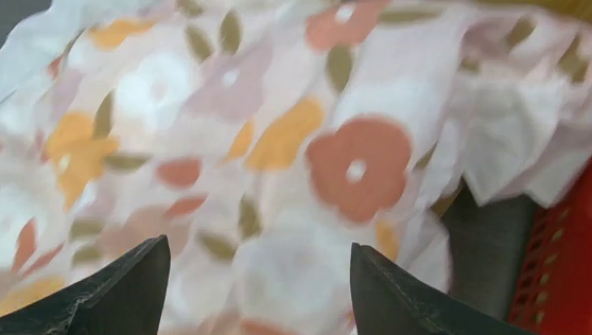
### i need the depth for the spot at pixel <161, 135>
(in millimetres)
Around 309 millimetres.

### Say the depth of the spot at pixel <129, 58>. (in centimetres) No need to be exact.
33 centimetres or so.

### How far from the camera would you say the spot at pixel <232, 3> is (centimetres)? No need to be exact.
About 35 centimetres.

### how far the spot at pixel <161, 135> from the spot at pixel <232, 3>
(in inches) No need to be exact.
Straight line: 5 inches.

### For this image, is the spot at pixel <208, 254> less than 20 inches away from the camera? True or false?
true

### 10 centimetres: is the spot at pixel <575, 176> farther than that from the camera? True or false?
true

